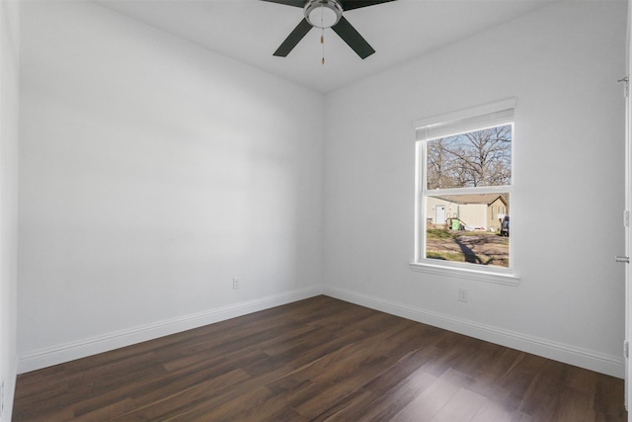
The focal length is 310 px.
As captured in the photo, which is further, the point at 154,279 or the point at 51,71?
the point at 154,279

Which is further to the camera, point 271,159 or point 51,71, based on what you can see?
point 271,159

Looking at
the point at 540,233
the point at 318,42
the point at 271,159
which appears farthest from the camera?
the point at 271,159

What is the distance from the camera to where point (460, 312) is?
2998 mm

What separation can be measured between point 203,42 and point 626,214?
3.54 metres

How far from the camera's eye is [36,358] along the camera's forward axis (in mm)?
2236

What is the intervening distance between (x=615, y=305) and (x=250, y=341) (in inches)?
110

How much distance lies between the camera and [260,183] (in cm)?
363

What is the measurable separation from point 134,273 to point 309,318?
1.74 meters

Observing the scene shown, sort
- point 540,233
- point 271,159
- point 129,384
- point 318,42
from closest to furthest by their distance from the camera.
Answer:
point 129,384, point 540,233, point 318,42, point 271,159

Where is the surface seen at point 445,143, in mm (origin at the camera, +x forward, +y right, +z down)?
(3275, 1356, -701)

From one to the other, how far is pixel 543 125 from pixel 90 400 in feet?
12.3

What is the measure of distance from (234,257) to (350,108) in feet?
7.69

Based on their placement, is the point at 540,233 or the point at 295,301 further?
the point at 295,301

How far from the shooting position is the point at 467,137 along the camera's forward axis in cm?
312

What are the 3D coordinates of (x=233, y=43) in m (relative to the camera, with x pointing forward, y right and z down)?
(3.10, -0.82, -1.65)

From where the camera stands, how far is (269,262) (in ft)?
12.2

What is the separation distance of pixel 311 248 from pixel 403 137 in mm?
1828

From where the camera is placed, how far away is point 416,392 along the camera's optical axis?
201cm

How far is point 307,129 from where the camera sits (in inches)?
164

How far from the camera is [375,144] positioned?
3.74 meters

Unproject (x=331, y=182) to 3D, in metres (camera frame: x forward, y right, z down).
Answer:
(4.27, 0.21, -0.39)

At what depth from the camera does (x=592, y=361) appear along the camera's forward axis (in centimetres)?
229
